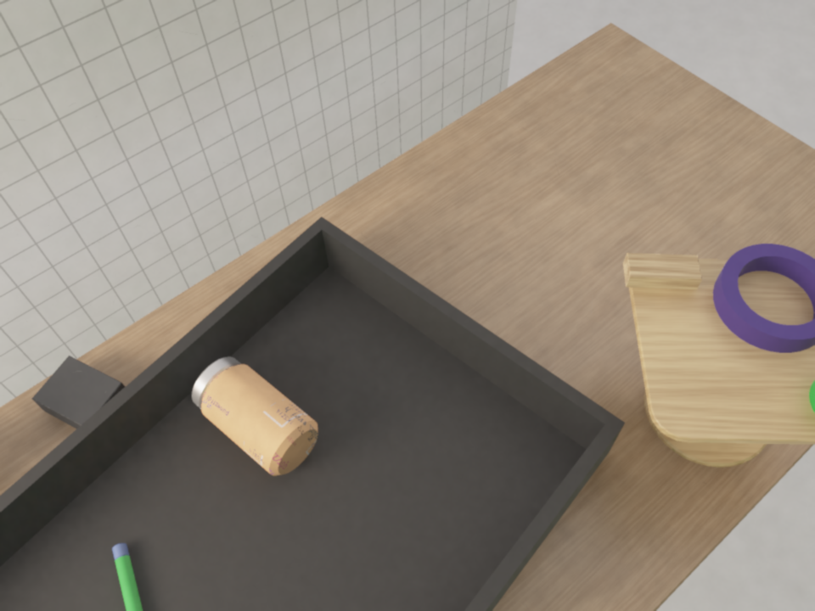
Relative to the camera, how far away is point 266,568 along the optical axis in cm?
71.0

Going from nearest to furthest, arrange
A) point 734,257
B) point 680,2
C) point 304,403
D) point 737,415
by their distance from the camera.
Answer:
1. point 737,415
2. point 734,257
3. point 304,403
4. point 680,2

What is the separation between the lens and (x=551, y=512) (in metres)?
0.660

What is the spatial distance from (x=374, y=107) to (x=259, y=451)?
700mm

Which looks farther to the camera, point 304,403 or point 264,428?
point 304,403

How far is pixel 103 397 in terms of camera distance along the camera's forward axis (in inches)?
30.67

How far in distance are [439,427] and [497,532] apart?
12.3 cm

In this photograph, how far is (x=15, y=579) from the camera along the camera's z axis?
71.0cm

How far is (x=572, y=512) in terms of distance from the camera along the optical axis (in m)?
0.735

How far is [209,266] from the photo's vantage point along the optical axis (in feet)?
3.994

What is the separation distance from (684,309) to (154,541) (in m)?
0.557

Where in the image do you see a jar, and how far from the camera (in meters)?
(255,415), 0.725 meters

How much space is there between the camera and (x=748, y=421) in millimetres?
633

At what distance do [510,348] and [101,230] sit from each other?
604 millimetres

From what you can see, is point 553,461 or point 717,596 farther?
point 717,596

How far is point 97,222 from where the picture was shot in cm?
100.3

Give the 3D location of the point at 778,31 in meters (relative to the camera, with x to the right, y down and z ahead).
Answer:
(1.236, -0.911, 2.473)

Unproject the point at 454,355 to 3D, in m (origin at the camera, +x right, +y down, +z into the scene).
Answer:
(0.053, 0.056, 0.830)
